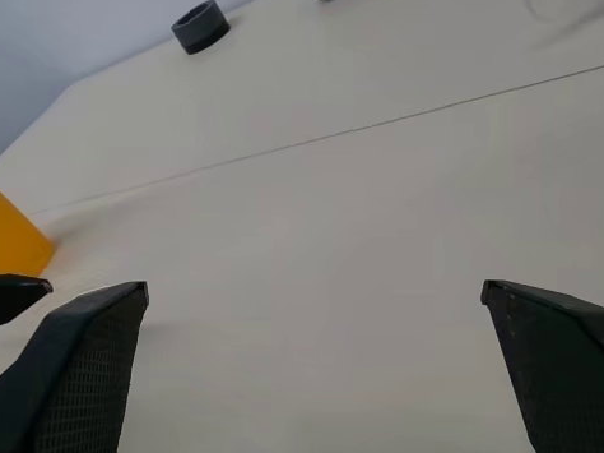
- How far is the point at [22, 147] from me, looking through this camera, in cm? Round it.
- 68 centimeters
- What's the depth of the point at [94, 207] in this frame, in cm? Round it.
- 40 centimeters
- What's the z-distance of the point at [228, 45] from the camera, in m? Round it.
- 0.54 meters
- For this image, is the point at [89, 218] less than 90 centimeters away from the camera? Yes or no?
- yes
